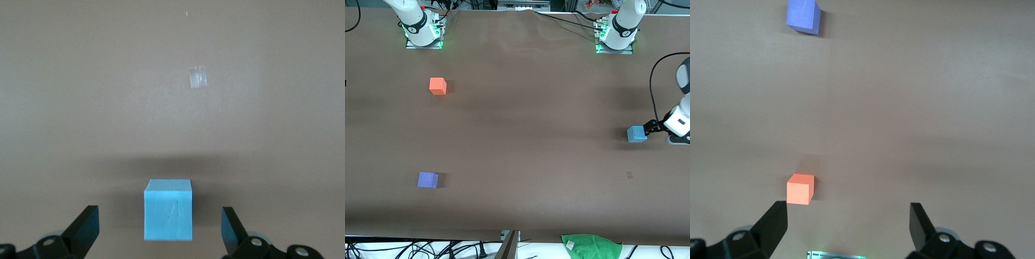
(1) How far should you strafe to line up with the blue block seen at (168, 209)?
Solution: 0.4 cm right to line up with the blue block seen at (168, 209).
